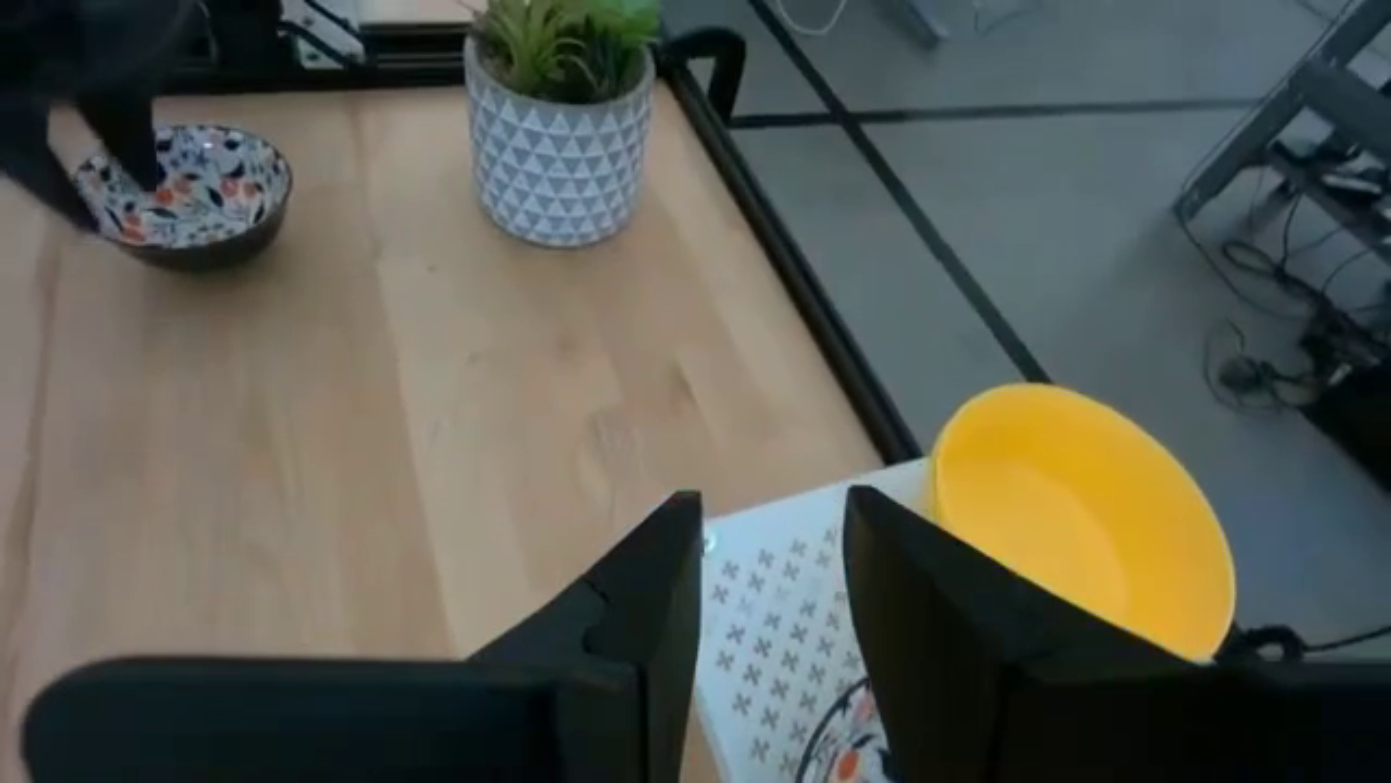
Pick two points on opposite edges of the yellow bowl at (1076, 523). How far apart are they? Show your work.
True span ~ 11.8 cm
Edges: (942, 428), (1233, 579)
Span in the image = sqrt((1233 - 942)**2 + (579 - 428)**2) = 328 px
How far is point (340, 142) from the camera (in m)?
0.57
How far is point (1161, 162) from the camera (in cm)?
257.1
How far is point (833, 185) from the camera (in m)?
2.09
